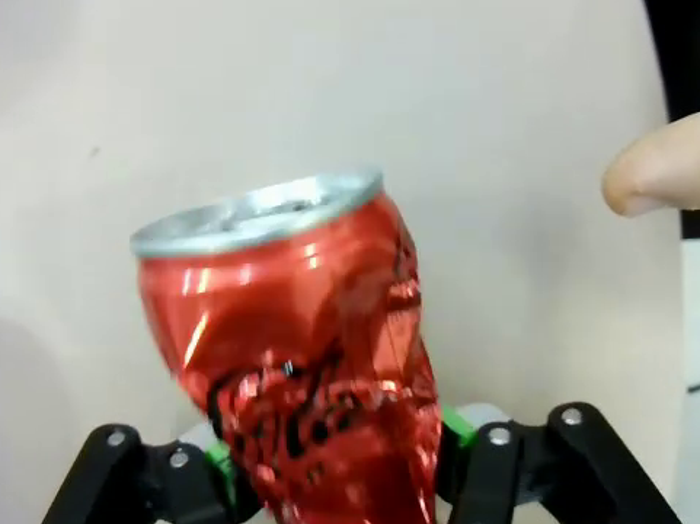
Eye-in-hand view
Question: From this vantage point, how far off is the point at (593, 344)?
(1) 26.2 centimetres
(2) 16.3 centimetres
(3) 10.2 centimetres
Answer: (2) 16.3 centimetres

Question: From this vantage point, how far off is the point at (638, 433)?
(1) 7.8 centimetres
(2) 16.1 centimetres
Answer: (2) 16.1 centimetres

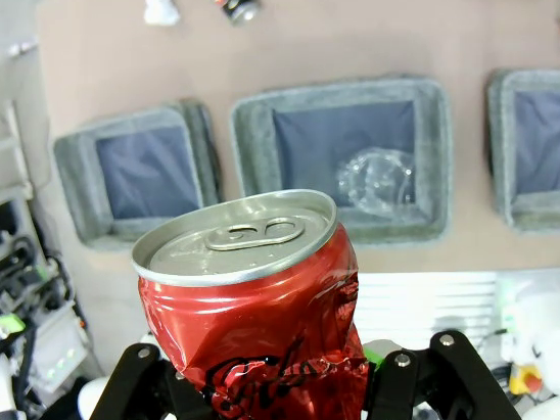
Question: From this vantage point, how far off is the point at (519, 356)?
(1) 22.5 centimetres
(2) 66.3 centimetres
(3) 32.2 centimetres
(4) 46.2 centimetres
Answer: (2) 66.3 centimetres

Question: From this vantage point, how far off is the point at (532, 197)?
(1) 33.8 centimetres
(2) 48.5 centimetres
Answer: (2) 48.5 centimetres

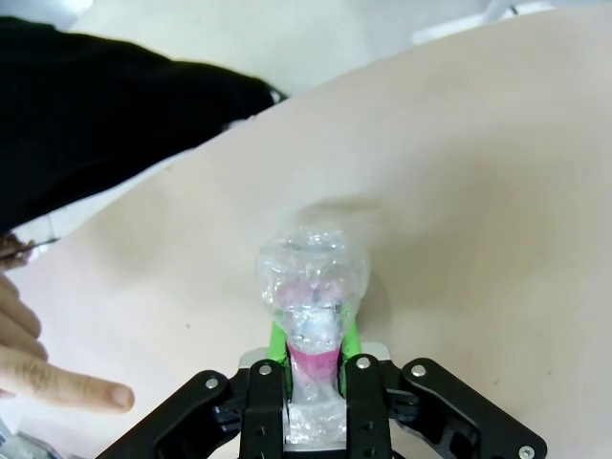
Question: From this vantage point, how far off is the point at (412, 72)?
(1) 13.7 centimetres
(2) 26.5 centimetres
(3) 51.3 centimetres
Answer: (1) 13.7 centimetres

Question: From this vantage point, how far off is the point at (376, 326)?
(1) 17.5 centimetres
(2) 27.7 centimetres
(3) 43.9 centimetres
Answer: (1) 17.5 centimetres

